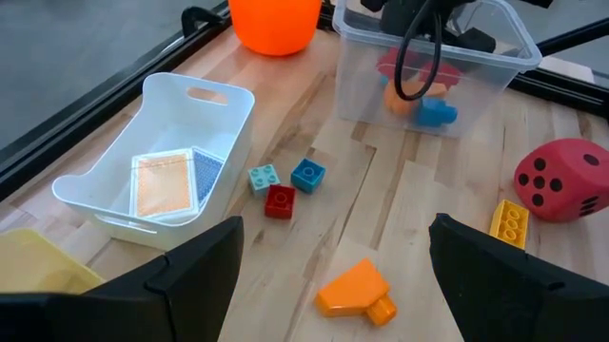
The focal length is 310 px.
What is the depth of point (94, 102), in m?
0.43
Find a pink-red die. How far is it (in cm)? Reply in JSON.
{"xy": [561, 176], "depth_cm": 36.5}
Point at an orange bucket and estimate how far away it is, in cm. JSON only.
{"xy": [273, 23], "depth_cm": 49.9}
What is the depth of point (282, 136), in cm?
44.4
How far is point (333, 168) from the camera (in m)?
0.42
